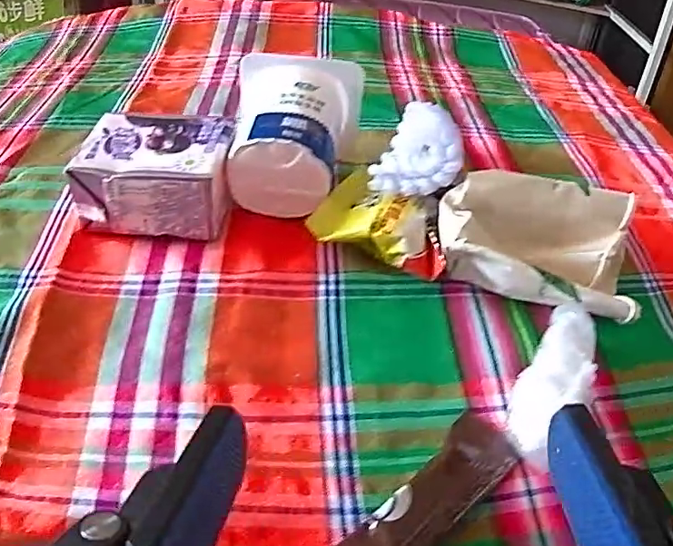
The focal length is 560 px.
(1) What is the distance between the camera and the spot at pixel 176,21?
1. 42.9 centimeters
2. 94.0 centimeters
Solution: 1
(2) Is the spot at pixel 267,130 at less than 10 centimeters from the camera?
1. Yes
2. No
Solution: 2
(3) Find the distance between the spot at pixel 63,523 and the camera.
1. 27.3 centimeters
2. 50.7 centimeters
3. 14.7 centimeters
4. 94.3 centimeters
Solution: 3
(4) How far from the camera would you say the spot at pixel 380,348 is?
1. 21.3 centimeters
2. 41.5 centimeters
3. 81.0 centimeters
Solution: 1
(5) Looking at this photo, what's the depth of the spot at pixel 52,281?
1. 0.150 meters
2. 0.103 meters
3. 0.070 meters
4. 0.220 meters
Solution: 4
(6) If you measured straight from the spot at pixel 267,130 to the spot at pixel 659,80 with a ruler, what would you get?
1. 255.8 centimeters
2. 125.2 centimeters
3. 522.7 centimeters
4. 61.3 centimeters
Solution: 2
